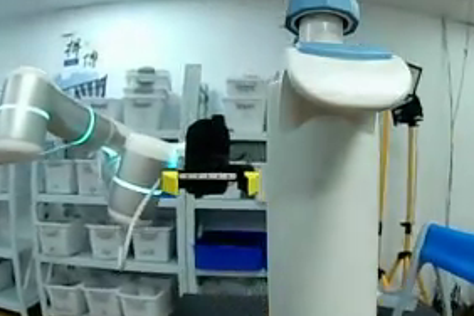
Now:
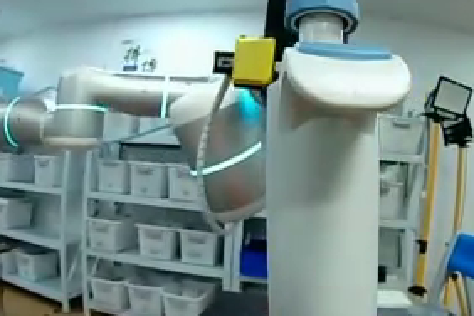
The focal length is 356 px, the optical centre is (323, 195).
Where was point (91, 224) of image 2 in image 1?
[42, 229]
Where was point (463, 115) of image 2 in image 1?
[412, 94]
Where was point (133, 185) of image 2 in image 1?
[81, 185]
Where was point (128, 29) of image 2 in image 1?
[68, 22]
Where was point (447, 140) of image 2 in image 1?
[397, 119]
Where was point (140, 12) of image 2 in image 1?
[81, 3]
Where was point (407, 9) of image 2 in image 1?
out of view
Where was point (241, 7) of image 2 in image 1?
out of view
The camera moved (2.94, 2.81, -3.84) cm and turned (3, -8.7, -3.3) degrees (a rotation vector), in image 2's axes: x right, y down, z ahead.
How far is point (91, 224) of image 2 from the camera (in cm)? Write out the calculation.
Same point in image 1: (42, 229)
Lens distortion: too large to triangulate
Estimated depth ≈ 214.3 cm
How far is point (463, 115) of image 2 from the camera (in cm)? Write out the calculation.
Same point in image 1: (412, 94)
Lens distortion: too large to triangulate
Estimated depth ≈ 211.1 cm
